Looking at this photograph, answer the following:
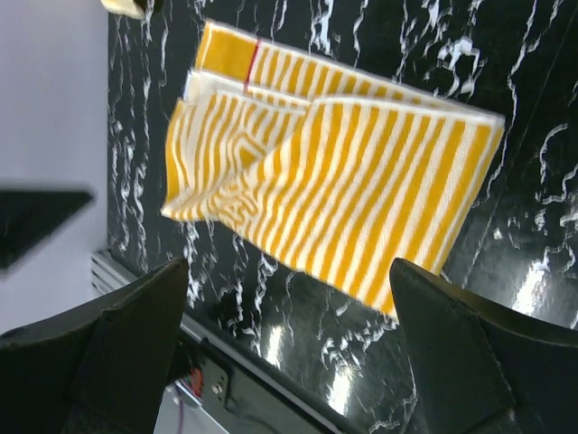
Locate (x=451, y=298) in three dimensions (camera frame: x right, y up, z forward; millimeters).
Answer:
(44, -22, 98)

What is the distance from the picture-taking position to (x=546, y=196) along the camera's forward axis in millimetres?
254

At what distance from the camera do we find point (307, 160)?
33.2 cm

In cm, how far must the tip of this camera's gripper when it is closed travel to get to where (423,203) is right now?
17.0

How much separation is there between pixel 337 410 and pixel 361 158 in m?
0.291

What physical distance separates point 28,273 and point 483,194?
28.71 inches

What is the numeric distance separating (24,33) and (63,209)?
0.388 meters

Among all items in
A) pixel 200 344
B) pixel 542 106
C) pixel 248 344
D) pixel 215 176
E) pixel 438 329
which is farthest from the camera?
pixel 200 344

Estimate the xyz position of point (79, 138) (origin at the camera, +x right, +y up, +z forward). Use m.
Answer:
(-0.365, 0.141, 0.600)

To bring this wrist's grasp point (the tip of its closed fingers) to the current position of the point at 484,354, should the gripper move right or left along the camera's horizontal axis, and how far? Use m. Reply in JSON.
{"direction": "right", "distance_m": 0.044}

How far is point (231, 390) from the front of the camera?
20.22 inches

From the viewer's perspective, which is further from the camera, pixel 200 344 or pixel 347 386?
pixel 200 344

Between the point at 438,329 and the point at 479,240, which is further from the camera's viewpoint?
the point at 479,240

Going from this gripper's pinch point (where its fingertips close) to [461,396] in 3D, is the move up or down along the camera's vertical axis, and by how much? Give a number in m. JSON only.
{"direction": "down", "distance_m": 0.025}

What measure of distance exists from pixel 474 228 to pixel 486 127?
0.082 m

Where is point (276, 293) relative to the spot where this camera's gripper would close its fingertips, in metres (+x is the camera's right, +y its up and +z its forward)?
(-0.017, -0.068, 0.280)

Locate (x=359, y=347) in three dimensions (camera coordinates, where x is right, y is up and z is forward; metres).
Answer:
(0.071, -0.134, 0.373)

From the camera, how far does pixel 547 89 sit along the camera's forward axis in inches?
9.57

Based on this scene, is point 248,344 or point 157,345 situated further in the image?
point 248,344

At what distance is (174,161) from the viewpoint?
455 millimetres

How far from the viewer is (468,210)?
26.7 centimetres

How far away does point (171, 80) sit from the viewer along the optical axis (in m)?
0.476

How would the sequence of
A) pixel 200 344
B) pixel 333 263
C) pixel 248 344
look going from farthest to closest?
pixel 200 344 > pixel 248 344 > pixel 333 263

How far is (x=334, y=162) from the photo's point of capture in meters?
0.323

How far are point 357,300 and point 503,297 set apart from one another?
5.26 inches

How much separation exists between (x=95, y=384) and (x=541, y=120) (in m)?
0.299

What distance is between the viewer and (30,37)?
504mm
